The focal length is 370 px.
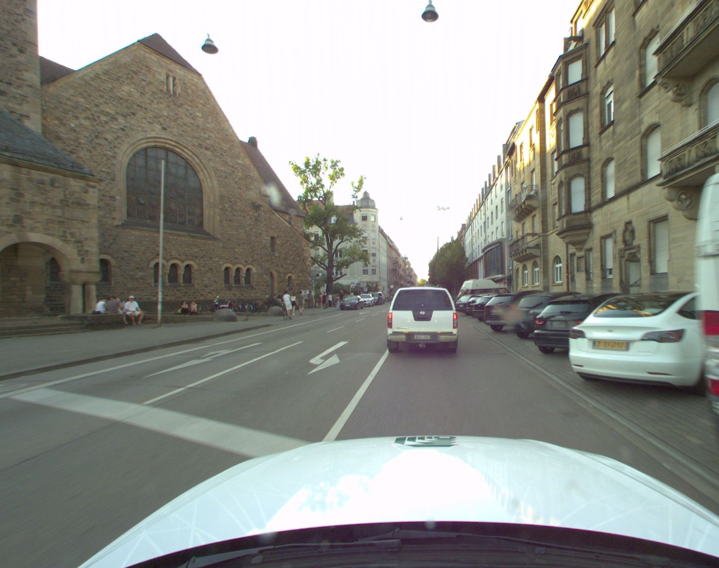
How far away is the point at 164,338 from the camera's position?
1491 cm

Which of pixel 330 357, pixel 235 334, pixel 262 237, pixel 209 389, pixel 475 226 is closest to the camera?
pixel 209 389

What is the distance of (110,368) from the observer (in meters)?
9.35

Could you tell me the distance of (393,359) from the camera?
8.77 m

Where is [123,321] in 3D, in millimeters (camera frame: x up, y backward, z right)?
(-1650, -18072, -9972)

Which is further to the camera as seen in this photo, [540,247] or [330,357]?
[540,247]

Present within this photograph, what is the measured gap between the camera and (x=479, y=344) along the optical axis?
10946 mm

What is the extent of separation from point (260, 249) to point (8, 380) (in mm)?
27282

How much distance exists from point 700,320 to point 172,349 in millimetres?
13164

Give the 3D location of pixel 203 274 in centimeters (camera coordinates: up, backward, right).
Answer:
(70, -3108, -1157)

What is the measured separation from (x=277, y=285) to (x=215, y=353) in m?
27.9

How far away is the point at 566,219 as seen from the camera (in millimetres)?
19623

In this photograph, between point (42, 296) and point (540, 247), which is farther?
point (540, 247)

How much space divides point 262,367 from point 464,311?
19.1 metres

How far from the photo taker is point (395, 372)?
7.32 m

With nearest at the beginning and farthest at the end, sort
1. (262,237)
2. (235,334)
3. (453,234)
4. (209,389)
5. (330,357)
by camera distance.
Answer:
(209,389), (330,357), (235,334), (262,237), (453,234)

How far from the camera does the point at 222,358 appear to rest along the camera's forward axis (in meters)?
9.83

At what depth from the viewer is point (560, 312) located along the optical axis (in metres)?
7.91

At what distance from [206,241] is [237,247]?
105 inches

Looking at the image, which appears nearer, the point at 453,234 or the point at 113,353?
the point at 113,353

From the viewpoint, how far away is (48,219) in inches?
702

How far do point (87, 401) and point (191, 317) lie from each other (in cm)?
1625

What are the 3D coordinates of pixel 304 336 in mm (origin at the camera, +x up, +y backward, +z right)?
(-1902, -14034, -1855)
